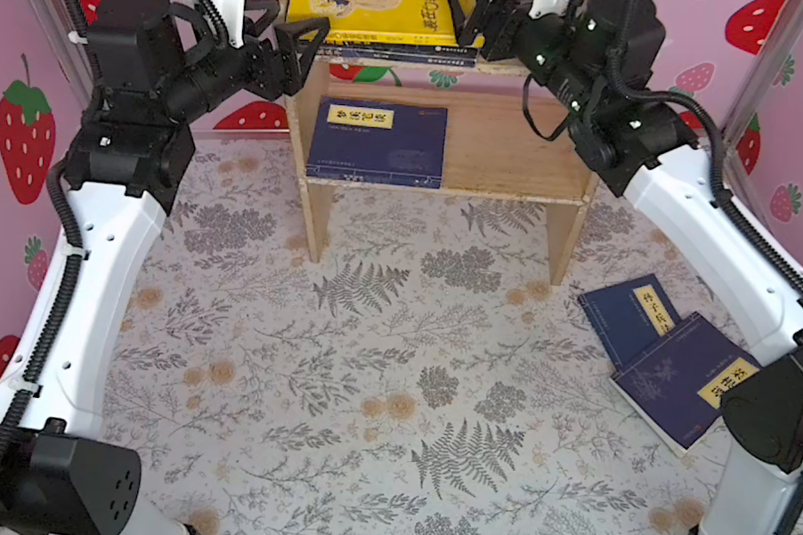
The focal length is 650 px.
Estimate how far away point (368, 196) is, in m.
1.155
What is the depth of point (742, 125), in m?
1.246
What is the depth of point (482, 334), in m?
0.981
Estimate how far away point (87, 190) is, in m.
0.495
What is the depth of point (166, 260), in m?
1.069
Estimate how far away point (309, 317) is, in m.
1.000
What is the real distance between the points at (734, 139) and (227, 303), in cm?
99.9
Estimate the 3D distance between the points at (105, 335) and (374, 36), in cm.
39.3
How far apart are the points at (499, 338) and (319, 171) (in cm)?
37.1
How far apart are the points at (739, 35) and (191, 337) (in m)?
1.030
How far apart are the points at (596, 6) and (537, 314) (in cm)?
57.2
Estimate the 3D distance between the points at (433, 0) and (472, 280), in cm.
48.5
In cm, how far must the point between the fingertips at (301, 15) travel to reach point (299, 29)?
7.4
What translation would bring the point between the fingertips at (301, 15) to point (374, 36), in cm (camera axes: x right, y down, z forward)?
7.6, 2.1, 0.5
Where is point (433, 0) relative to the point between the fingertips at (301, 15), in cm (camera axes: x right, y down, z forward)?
14.0, -2.6, 3.3
